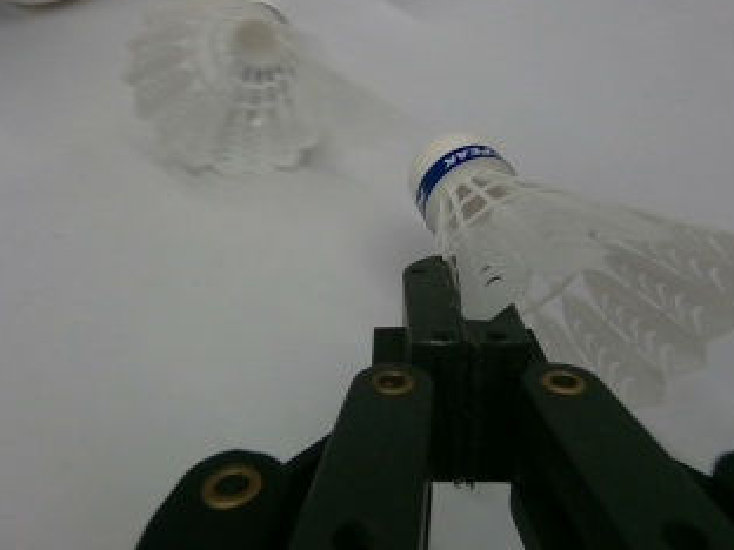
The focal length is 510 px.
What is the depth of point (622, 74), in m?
0.216
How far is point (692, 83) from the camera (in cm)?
21.2
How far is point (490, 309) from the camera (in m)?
0.086
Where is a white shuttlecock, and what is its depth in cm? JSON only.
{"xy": [217, 76], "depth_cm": 21.4}
